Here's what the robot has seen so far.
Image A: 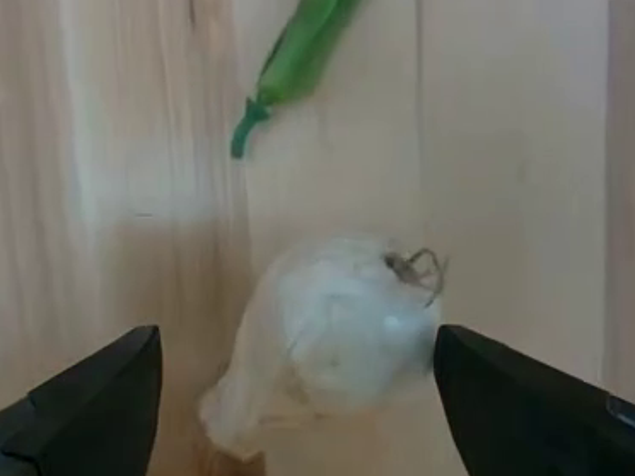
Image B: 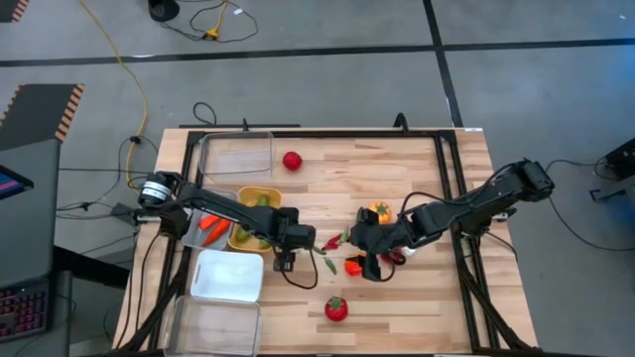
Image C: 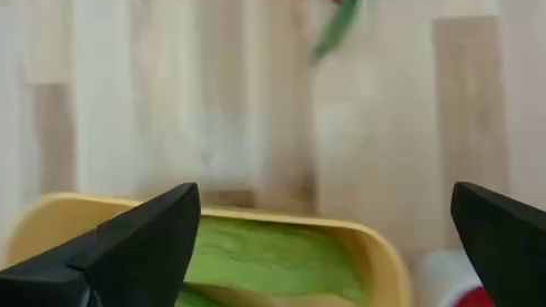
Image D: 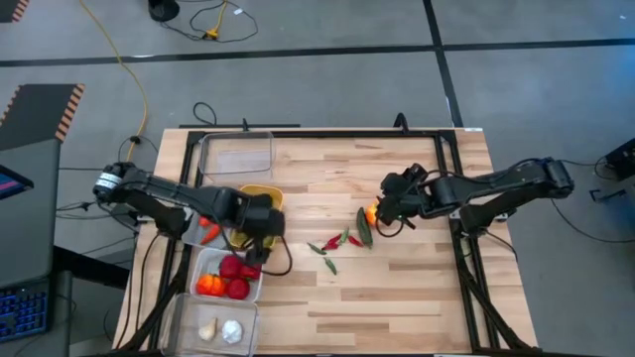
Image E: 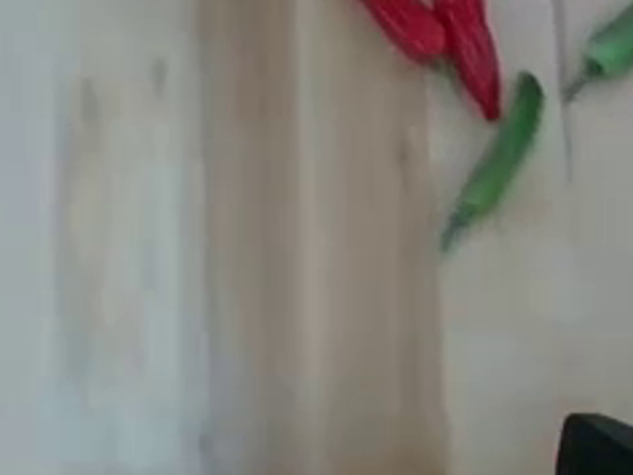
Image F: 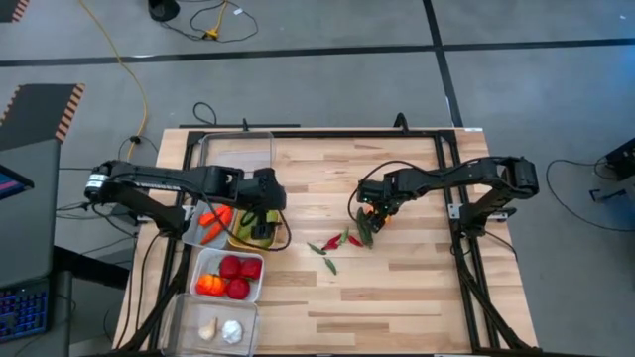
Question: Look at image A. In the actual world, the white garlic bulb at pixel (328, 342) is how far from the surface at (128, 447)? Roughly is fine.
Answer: 4 cm

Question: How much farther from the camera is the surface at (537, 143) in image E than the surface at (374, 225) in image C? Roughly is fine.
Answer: 6 cm

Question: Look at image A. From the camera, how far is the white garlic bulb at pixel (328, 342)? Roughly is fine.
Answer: 11 cm

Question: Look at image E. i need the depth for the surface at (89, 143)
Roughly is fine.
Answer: 31 cm

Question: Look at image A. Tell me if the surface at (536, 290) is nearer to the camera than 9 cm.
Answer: No

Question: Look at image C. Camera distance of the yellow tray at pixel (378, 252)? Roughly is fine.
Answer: 19 cm

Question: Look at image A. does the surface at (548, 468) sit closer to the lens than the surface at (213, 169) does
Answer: Yes

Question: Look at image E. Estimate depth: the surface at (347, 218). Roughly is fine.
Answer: 31 cm

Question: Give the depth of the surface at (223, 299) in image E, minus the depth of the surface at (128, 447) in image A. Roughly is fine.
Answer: 22 cm

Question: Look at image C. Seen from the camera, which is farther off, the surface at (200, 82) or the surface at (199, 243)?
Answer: The surface at (200, 82)

